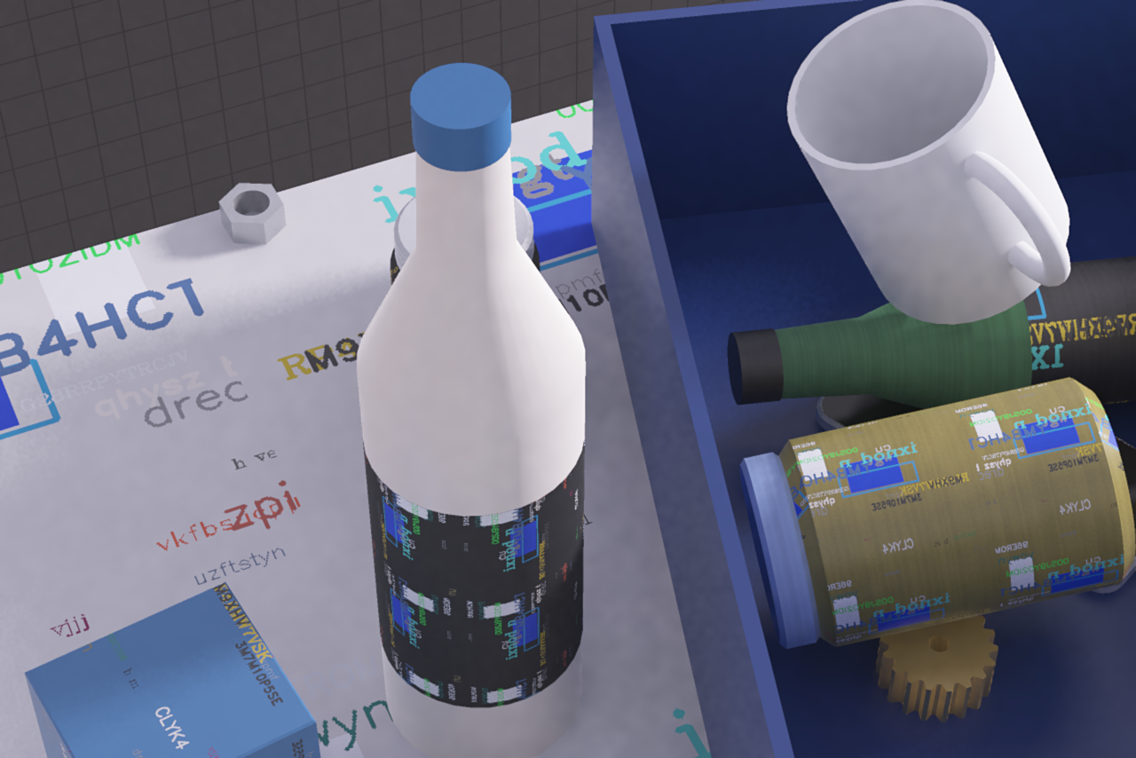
nearer to lens (the mug at (946, 190) / the nut at (249, 203)): the mug
range to the gear at (938, 667): 94.6 centimetres
the bottle at (955, 355) distance to camera: 100.6 centimetres
the surface at (428, 97) depth estimate: 74.5 centimetres
